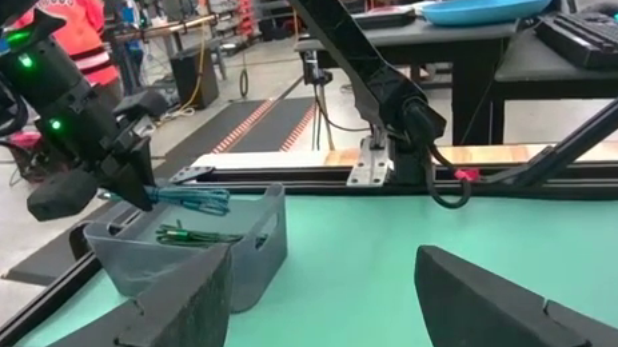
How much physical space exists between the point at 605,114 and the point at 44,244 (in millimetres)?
2625

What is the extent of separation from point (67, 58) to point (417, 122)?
38.9cm

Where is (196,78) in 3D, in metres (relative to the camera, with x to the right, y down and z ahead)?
(-1.104, -0.932, 4.206)

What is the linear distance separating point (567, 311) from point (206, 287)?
6.3 cm

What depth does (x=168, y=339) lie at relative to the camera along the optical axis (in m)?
0.062

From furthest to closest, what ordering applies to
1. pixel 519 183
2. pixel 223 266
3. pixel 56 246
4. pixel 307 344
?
1. pixel 56 246
2. pixel 519 183
3. pixel 307 344
4. pixel 223 266

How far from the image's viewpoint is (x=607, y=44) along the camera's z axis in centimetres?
75.6

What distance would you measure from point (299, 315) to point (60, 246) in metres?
2.347

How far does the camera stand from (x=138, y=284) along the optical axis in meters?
0.449

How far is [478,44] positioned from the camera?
0.859 metres

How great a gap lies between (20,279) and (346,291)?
7.238 ft

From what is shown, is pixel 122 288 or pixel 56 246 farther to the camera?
pixel 56 246

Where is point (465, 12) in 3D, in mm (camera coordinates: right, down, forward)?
(305, -316, 873)

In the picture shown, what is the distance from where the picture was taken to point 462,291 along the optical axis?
84 millimetres

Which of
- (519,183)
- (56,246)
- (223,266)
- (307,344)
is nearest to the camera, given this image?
(223,266)

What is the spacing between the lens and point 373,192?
1.959ft

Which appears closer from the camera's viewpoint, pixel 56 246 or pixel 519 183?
pixel 519 183

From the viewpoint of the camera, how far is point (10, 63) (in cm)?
35.9

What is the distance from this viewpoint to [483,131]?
36.97 inches

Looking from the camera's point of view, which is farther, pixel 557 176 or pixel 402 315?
pixel 557 176

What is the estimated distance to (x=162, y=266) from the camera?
1.394 feet

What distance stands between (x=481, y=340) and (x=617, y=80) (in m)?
0.848

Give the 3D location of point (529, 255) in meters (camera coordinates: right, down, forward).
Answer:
(0.222, 0.083, 0.445)
